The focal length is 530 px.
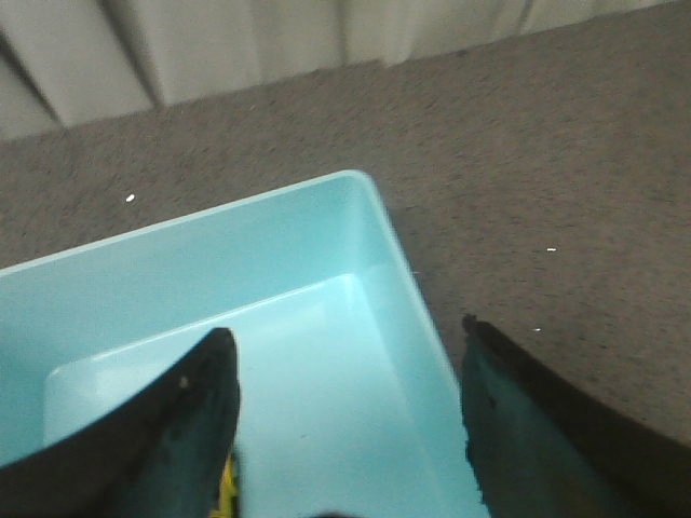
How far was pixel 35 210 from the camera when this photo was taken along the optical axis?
1.404 ft

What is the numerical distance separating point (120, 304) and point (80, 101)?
0.223 m

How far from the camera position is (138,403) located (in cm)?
7.8

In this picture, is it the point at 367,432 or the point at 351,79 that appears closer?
the point at 367,432

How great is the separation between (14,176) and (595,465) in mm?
500

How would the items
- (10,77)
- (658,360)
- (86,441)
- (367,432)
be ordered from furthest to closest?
(10,77) → (658,360) → (367,432) → (86,441)

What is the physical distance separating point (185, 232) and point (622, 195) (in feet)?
1.087

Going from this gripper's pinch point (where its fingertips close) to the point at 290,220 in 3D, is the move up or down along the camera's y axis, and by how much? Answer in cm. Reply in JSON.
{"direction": "up", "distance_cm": 4.2}

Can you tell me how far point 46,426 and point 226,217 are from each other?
182mm

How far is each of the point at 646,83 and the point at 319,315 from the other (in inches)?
14.63

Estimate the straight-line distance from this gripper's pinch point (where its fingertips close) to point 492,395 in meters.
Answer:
0.037

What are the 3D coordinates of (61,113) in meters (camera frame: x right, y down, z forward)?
(-0.244, -0.105, 0.459)

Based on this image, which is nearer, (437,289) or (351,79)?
(437,289)

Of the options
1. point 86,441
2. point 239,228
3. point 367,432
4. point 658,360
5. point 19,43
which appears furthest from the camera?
point 19,43

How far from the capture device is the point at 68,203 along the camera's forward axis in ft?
1.414

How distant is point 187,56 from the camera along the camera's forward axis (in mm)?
426

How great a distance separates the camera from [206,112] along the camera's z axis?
1.584 ft

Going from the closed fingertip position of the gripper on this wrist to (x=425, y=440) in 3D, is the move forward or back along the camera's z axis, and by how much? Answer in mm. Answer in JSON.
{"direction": "forward", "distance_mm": 180}

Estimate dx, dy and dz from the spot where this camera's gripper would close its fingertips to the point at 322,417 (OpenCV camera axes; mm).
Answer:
(-14, 77, 209)

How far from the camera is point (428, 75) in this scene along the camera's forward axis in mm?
503

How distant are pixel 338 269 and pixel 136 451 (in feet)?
0.970

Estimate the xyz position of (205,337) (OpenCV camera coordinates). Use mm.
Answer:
(-27, 19, 103)

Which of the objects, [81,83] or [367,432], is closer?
[367,432]

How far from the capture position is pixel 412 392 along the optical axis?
29.3 cm

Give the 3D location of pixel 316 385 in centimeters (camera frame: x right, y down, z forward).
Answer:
(-1.9, 9.4, 33.6)

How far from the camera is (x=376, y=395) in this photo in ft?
1.085

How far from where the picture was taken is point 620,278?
0.378 meters
